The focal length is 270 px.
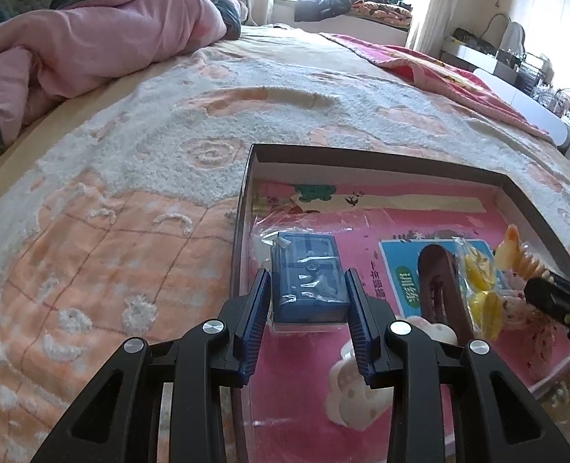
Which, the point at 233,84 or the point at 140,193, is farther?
the point at 233,84

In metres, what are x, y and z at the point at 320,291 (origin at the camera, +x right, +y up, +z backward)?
(0.013, -0.023, -0.100)

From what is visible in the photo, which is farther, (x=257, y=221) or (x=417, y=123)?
(x=417, y=123)

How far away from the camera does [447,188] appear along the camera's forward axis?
0.806ft

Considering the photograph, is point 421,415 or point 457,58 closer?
point 421,415

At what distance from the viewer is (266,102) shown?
364mm

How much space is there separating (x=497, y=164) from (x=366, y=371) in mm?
462

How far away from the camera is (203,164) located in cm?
25.4

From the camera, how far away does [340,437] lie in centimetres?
10.2

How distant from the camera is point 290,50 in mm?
705

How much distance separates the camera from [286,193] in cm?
22.5

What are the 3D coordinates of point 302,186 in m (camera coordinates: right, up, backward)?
(0.015, 0.039, -0.233)

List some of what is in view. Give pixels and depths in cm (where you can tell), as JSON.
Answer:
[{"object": "pink duvet", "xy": [88, 41]}, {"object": "brown hair clip", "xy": [441, 288], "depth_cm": 14.1}, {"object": "bag", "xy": [478, 288], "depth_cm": 13.7}, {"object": "shallow dark-rimmed box", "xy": [371, 156], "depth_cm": 22.6}, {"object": "blue wrapped box", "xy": [308, 280], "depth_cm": 10.5}]

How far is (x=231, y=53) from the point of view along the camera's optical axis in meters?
0.588

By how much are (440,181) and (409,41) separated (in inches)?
106.90

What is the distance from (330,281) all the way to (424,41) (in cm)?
291.0

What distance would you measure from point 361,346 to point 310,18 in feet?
8.996

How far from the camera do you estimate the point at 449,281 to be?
0.451ft
